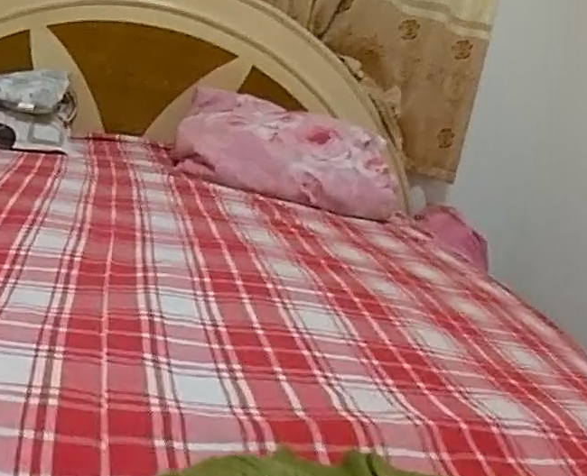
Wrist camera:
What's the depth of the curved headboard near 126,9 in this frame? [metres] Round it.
around 1.46 m

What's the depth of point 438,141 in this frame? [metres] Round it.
around 1.89 m

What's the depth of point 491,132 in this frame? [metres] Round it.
around 1.95 m

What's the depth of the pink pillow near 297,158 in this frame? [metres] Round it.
around 1.33 m

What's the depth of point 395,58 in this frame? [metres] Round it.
around 1.79 m

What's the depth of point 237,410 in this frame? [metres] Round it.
around 0.42 m

